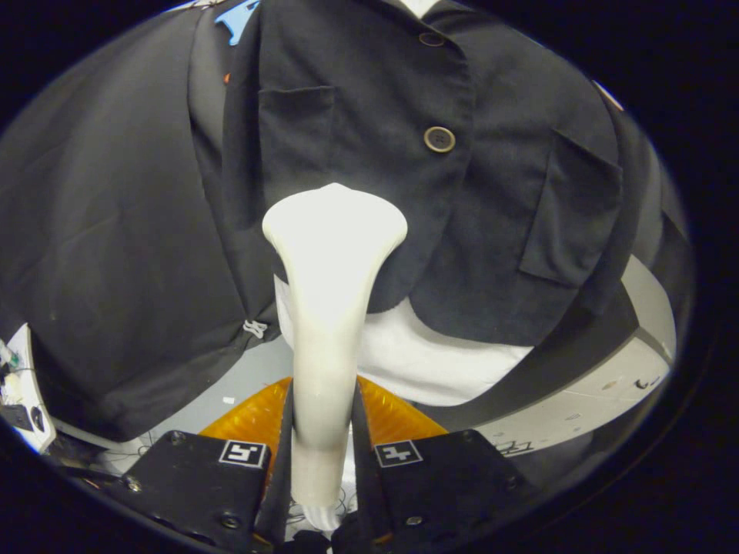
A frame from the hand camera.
Relative to the camera, the surface at (466, 195) sits at a depth of 16.9 centimetres.
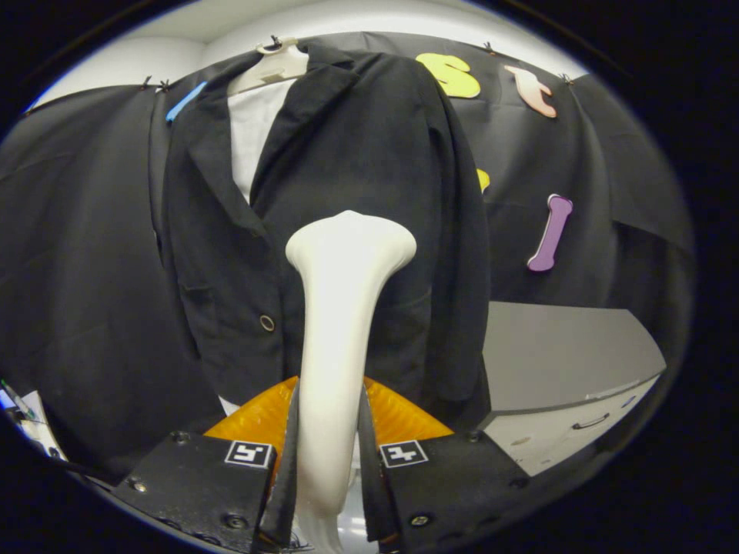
Relative to the camera, the white garment steamer at pixel (337, 332) sits at a depth of 12.2 centimetres.
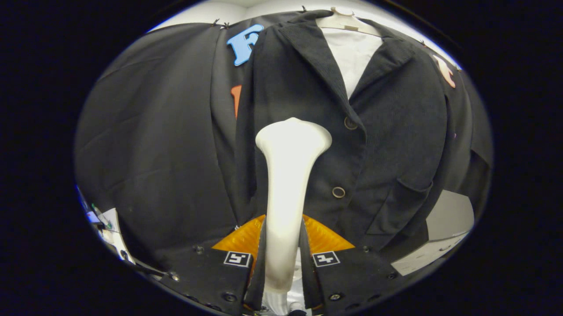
Relative to the camera, the button at pixel (351, 123) sits at a depth of 16.0 centimetres.
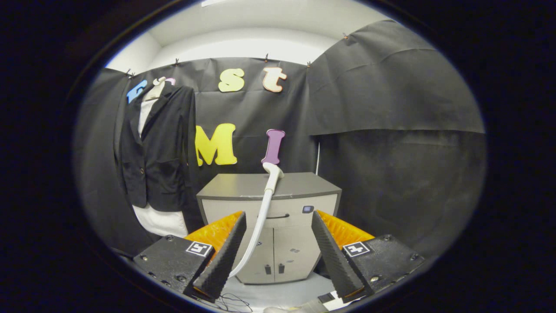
Relative to the camera, the surface at (276, 77) sits at a depth of 89.7 centimetres.
